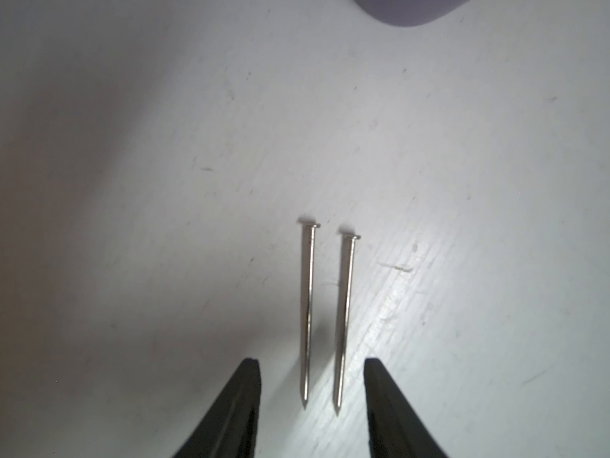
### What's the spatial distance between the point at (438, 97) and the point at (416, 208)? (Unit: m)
~0.048 meters

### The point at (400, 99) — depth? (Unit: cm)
~11.1 centimeters

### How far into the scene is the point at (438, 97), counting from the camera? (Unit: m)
~0.113 meters

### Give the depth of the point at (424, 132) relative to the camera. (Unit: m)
~0.113 meters

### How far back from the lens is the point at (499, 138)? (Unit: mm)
~117 millimeters

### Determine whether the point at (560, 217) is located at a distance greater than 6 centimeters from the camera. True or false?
true

